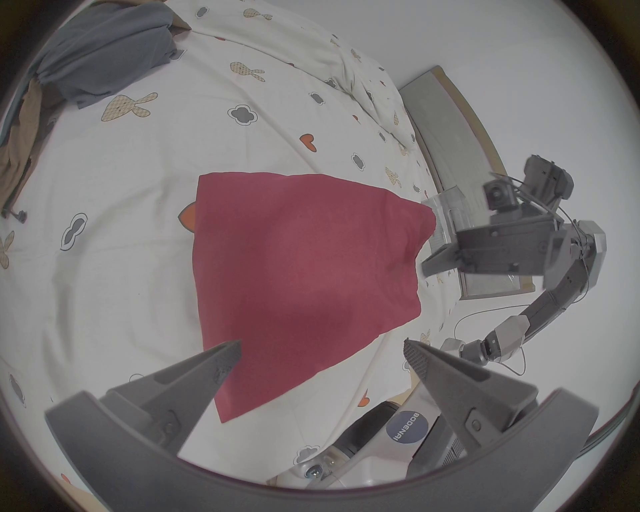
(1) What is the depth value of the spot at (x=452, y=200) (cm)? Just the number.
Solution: 46.0
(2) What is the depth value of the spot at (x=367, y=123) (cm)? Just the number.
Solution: 45.9
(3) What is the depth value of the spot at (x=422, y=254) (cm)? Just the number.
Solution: 44.0
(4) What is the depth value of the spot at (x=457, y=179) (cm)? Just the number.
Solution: 75.3
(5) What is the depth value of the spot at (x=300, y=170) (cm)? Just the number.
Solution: 25.6
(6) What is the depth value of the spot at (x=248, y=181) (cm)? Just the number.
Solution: 15.3
